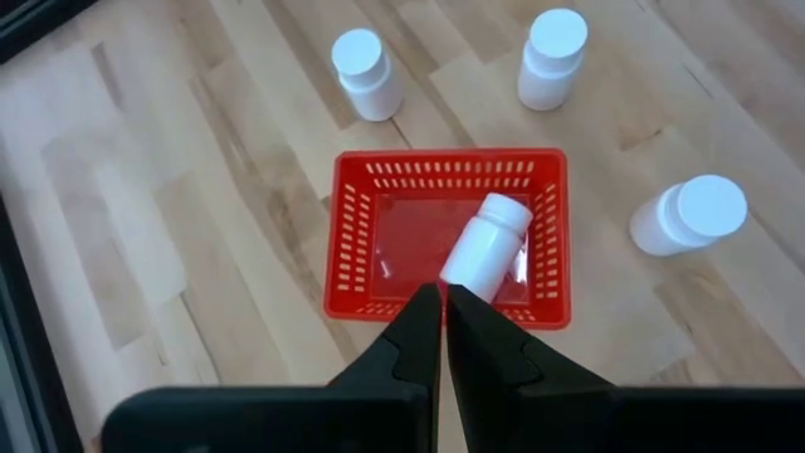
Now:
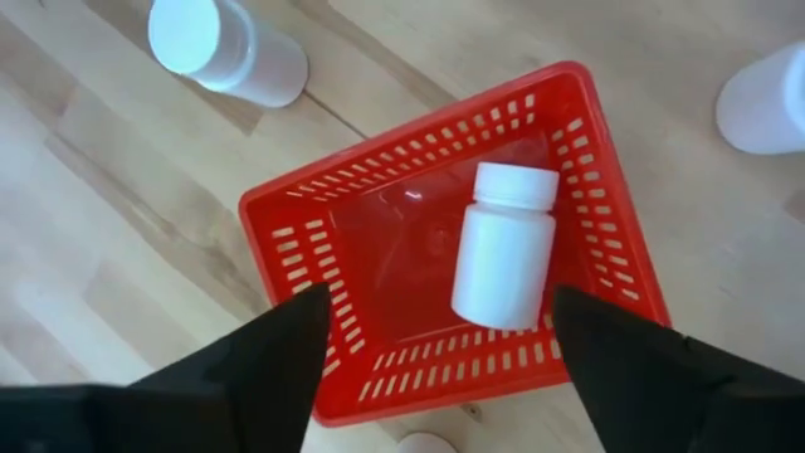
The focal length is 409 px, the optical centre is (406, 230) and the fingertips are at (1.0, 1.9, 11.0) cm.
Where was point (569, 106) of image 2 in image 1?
[550, 176]
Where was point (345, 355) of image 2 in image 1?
[352, 286]
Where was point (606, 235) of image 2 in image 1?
[549, 266]
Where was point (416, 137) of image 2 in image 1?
[460, 161]
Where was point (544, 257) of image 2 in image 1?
[509, 260]
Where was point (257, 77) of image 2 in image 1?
[375, 95]
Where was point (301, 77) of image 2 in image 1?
[393, 108]
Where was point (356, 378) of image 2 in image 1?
[354, 302]
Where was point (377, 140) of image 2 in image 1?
[438, 151]
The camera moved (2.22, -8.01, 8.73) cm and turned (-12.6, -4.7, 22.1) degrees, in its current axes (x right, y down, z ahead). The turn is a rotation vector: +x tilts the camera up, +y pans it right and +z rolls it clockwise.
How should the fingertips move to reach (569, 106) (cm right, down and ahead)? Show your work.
Match in image 1: (550, 176)
Lens distortion: small
Corrected for the turn = (550, 176) rotated by (12.6, 4.7, -22.1) degrees = (547, 15)
Parallax in y = 15 - 106 = -91 px
Pixels from centre = 15 - 230 = -215 px
Depth = (focal length * move down - pixels from centre * move ahead) / parallax = (409 * (-8.01) - (-215) * 8.73) / (-91) = (-3276.09 - (-1876.95)) / (-91) = -1399.14 / (-91) = 15.4 cm
Right of the camera = (x - centre x) * depth / focal length = (569 - 406) * 15.4 / 409 = 6.1 cm
Down from the camera = (y - centre y) * depth / focal length = (106 - 230) * 15.4 / 409 = -4.7 cm
Offset = (right, down, depth) - fingertips = (6.1, -4.7, 15.4) - (1.0, 1.9, 11.0) = (5.1, -6.6, 4.4) cm
If I closed now, would that point be between the fingertips? no
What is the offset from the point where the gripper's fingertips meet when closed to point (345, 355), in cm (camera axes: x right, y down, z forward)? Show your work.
Match in image 1: (352, 286)
Lens distortion: small
Corrected for the turn = (352, 286) rotated by (12.6, 4.7, -22.1) degrees = (393, 207)
Parallax in y = 207 - 355 = -148 px
Pixels from centre = 207 - 230 = -23 px
Depth = (focal length * move down - pixels from centre * move ahead) / parallax = (409 * (-8.01) - (-23) * 8.73) / (-148) = (-3276.09 - (-200.79)) / (-148) = -3075.3 / (-148) = 20.8 cm
Right of the camera = (x - centre x) * depth / focal length = (345 - 406) * 20.8 / 409 = -3.1 cm
Down from the camera = (y - centre y) * depth / focal length = (355 - 230) * 20.8 / 409 = 6.4 cm
Offset = (right, down, depth) - fingertips = (-3.1, 6.4, 20.8) - (1.0, 1.9, 11.0) = (-4.1, 4.5, 9.8) cm
If I closed now, would that point be between the fingertips? no
